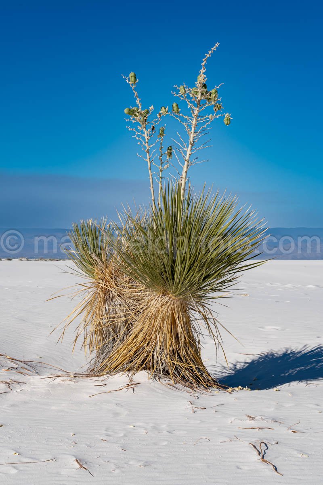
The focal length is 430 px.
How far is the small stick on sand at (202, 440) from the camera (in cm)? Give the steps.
Endpoints: (193, 444), (210, 440)
Real span ≈ 12.7 cm
Span in the image = √((210 − 193)² + (444 − 440)²) = 17 px
Depth = focal length × real span / span in the image = 430 × 12.7 / 17 = 321.2 cm
